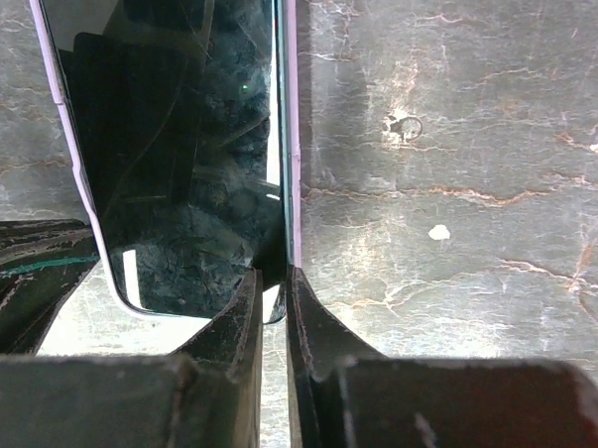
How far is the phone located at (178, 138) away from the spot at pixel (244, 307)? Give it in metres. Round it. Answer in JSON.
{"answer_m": 0.07}
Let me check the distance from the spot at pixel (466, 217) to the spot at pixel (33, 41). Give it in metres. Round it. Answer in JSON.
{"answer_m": 0.16}
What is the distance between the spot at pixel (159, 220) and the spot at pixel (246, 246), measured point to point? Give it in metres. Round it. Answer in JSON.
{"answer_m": 0.03}
